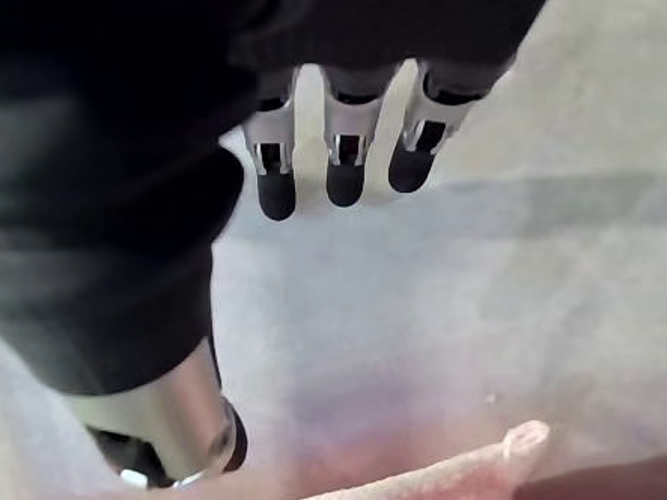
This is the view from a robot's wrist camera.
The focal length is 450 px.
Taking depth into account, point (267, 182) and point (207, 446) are 10.4 cm apart.
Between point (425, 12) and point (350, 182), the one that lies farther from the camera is point (350, 182).
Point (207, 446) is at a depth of 7.2 cm.
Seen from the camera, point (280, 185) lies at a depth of 16.2 cm.
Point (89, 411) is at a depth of 5.8 cm.
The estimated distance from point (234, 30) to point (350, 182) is 11.5 cm.
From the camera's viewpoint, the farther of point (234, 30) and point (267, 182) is point (267, 182).
